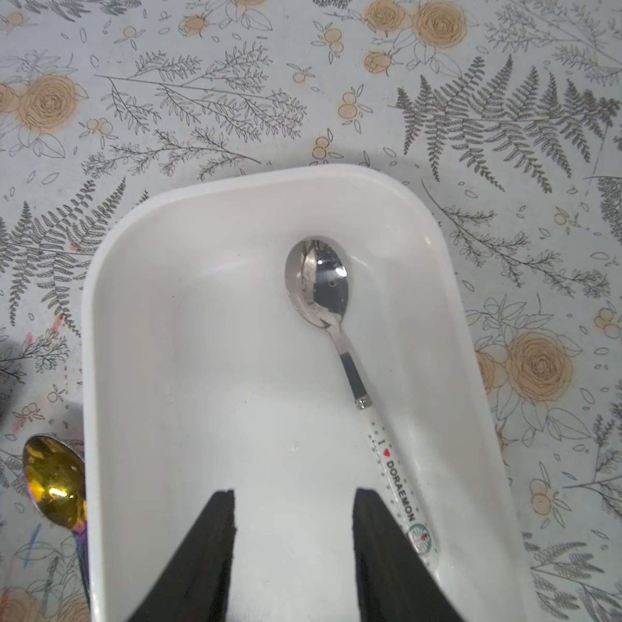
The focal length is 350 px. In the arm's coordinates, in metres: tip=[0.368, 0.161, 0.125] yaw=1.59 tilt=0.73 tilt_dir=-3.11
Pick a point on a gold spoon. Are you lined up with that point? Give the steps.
Gold spoon: pixel (51, 463)
Going straight down, the gripper lands at: (297, 460)
Offset right in the image ≈ -0.127 m
Offset up in the image ≈ -0.002 m
Image right, in the arm's axes = (cos(yaw), sin(yaw)) = (cos(1.59), sin(1.59)) = (-0.019, 1.000)
Image up, in the arm's axes = (-sin(yaw), cos(yaw)) = (-1.000, -0.019)
Move = offset right × image right + offset up × image up = -0.127 × (-0.019, 1.000) + (-0.002) × (-1.000, -0.019) = (0.004, -0.127) m
Goal = tip + move = (0.368, 0.161) + (0.004, -0.127) = (0.372, 0.034) m
Length of the move = √(0.004² + (-0.127)²) = 0.127 m
Lined up (within 0.02 m)? 0.127 ≥ 0.02, so no
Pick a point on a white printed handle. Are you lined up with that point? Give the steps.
White printed handle: pixel (407, 508)
Going straight down, the gripper lands at: (297, 460)
Offset right in the image ≈ 0.059 m
Offset up in the image ≈ -0.021 m
Image right, in the arm's axes = (cos(yaw), sin(yaw)) = (cos(1.59), sin(1.59)) = (-0.019, 1.000)
Image up, in the arm's axes = (-sin(yaw), cos(yaw)) = (-1.000, -0.019)
Move = offset right × image right + offset up × image up = 0.059 × (-0.019, 1.000) + (-0.021) × (-1.000, -0.019) = (0.020, 0.059) m
Goal = tip + move = (0.368, 0.161) + (0.020, 0.059) = (0.388, 0.220) m
Length of the move = √(0.020² + 0.059²) = 0.062 m
Lined up (within 0.02 m)? 0.062 ≥ 0.02, so no
